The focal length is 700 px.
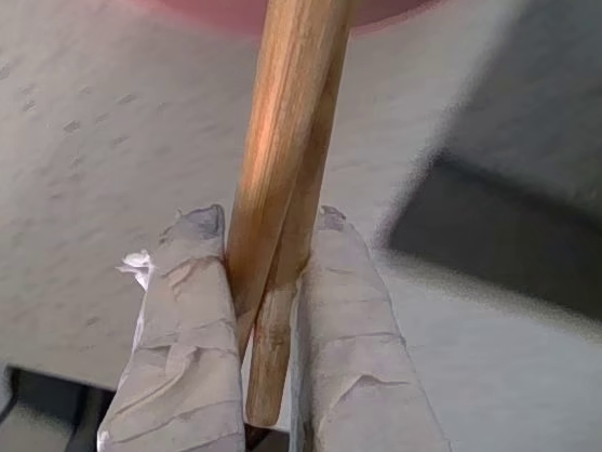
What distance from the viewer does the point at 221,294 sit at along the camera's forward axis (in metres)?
0.104

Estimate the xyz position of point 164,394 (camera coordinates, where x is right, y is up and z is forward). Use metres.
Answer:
(-0.018, -0.022, 0.087)

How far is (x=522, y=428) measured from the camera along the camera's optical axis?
0.392 metres

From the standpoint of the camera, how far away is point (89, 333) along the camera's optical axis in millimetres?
295

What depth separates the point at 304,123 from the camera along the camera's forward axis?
0.325ft

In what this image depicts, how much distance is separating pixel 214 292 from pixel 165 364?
16mm

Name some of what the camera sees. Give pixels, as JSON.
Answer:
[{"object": "chopsticks", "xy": [296, 85]}]

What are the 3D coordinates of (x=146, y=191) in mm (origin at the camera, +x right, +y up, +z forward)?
(-62, 13, 272)

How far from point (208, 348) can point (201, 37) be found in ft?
0.585

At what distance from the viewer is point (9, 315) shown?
28.2 cm

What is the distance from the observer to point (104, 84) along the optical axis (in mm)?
249

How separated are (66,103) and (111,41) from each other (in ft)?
0.092

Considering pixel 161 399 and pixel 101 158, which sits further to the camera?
pixel 101 158

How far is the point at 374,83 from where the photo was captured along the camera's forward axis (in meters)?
0.278

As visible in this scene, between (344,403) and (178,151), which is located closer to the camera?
(344,403)

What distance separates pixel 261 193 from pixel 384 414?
36 mm

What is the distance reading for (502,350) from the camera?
367mm

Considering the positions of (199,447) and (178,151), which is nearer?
(199,447)
